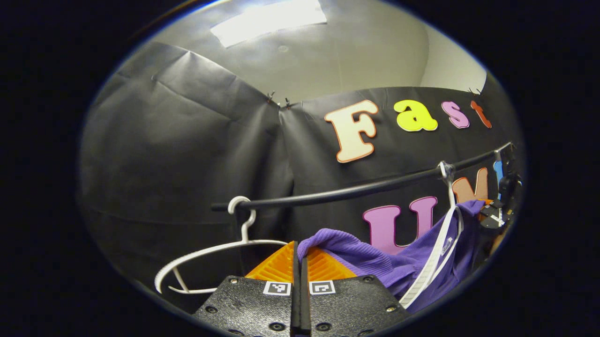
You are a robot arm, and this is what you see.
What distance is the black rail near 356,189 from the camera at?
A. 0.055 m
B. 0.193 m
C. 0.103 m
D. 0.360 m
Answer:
B
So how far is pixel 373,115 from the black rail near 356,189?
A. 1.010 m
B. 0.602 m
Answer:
B
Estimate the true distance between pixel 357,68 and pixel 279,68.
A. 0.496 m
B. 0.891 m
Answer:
B
